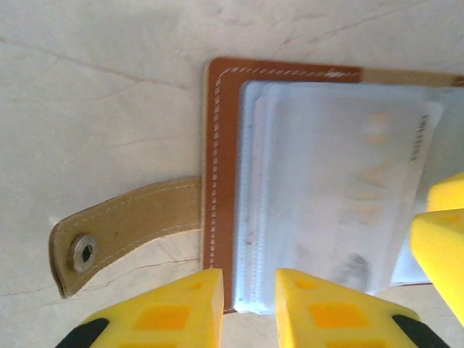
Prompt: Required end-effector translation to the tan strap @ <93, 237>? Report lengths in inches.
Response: 1.7 inches left, then 0.7 inches up, then 0.0 inches forward

